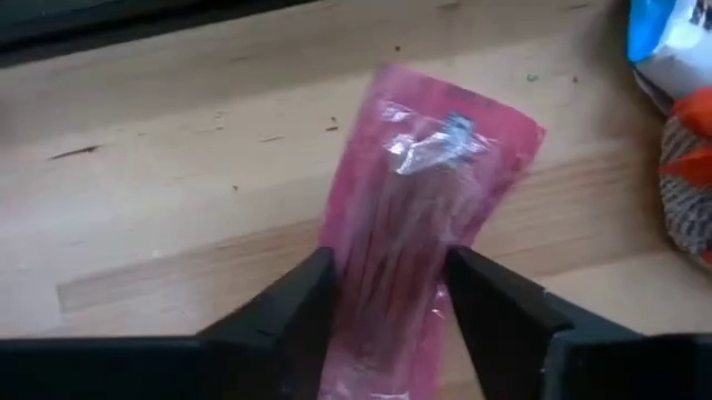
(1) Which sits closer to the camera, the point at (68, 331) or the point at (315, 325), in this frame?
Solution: the point at (315, 325)
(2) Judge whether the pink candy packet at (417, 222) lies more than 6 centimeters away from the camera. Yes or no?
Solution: yes
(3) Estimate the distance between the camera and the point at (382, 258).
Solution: ~10.1 centimeters
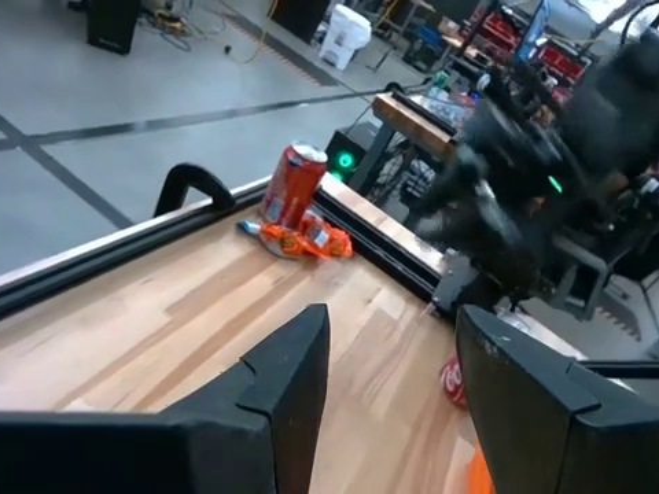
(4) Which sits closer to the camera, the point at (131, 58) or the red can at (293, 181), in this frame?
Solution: the red can at (293, 181)
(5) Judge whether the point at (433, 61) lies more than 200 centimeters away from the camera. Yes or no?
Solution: yes
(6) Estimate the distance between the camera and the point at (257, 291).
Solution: ~55.0 centimeters
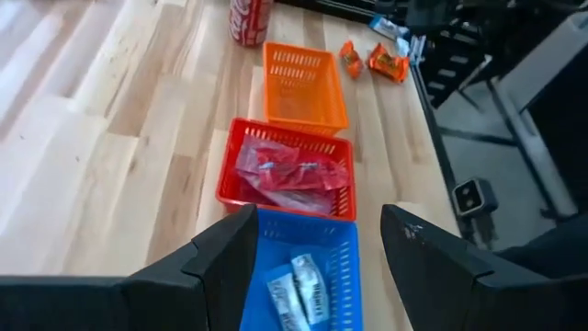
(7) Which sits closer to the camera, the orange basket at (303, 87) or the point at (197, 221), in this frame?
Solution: the point at (197, 221)
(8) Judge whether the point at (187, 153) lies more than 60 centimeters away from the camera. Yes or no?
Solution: no
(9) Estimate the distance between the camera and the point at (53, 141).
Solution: ~34.5 centimeters
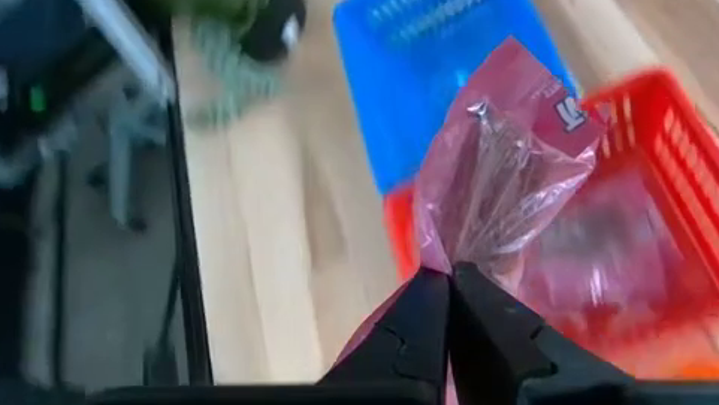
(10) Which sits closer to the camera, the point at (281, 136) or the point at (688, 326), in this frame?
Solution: the point at (688, 326)
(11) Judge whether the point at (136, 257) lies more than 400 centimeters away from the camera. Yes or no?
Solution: no
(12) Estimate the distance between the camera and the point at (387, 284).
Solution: ~31.4 centimeters
